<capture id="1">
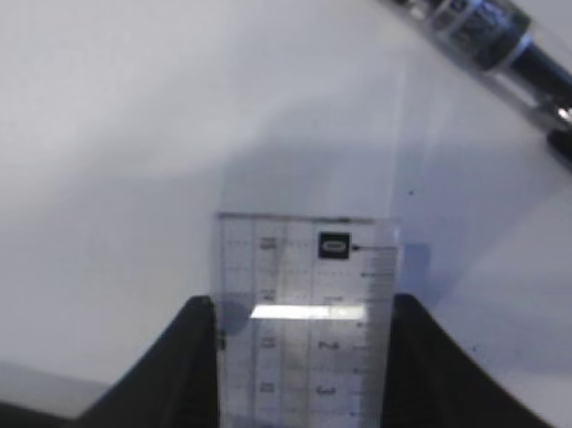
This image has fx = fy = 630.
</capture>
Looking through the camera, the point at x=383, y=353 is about 0.11 meters away.
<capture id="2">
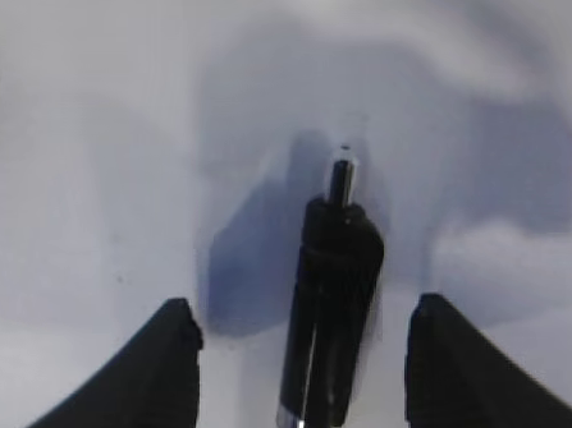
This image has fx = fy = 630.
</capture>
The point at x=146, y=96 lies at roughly 0.12 meters from the camera.
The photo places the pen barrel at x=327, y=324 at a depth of 0.12 meters.
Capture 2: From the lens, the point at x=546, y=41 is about 0.11 meters away.
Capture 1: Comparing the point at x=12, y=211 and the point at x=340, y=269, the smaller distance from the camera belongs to the point at x=340, y=269.
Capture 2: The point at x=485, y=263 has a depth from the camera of 0.13 meters.
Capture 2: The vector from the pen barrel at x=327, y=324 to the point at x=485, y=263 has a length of 0.03 meters.
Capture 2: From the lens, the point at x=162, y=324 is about 0.10 meters away.
